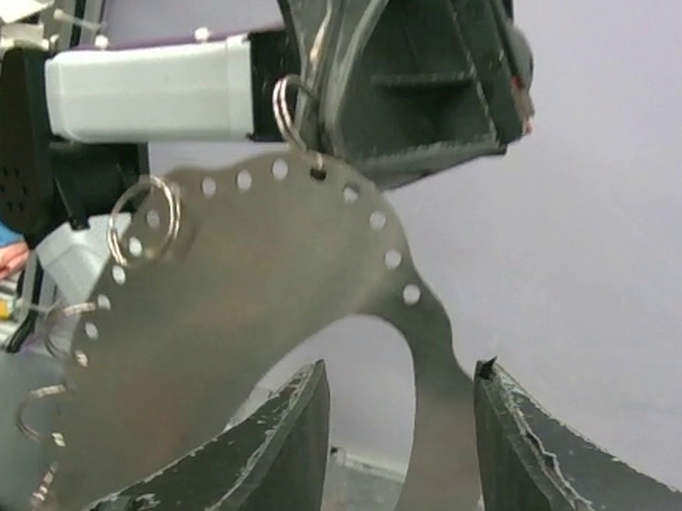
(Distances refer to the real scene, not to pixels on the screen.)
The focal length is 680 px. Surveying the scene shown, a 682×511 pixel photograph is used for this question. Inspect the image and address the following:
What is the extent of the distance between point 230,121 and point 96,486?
246 mm

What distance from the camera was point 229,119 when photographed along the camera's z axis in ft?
1.257

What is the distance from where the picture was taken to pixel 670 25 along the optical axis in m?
0.627

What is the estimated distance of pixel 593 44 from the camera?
2.105 ft

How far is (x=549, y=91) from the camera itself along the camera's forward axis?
66.4 cm

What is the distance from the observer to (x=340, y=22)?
195mm

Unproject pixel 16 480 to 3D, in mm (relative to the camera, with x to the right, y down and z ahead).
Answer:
(-281, 197, 605)

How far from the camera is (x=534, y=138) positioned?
2.239 ft

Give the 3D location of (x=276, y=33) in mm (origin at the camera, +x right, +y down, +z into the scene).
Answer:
(-31, -110, 350)

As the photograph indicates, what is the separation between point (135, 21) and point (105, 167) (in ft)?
0.813

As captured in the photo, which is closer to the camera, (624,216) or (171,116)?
(171,116)

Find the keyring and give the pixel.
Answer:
[172, 216]

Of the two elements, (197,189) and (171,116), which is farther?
(171,116)

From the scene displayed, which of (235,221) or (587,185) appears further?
(587,185)

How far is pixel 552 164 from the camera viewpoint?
0.690 meters

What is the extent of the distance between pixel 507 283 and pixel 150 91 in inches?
18.15

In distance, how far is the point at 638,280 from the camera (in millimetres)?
725

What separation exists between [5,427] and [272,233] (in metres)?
0.602
